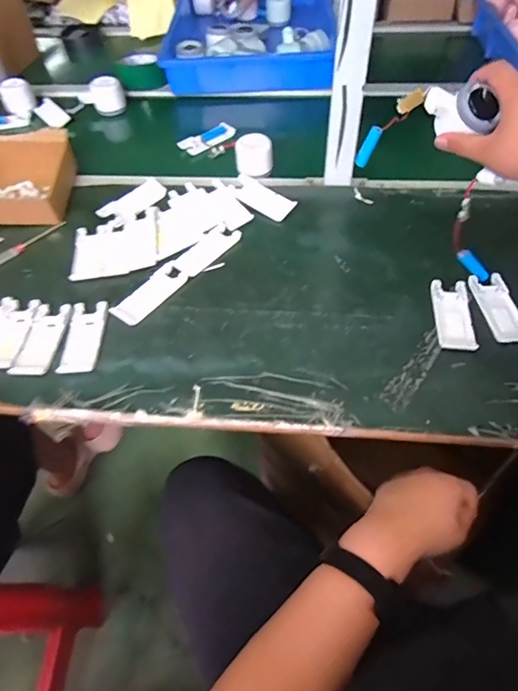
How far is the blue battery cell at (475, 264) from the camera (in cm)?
56.0
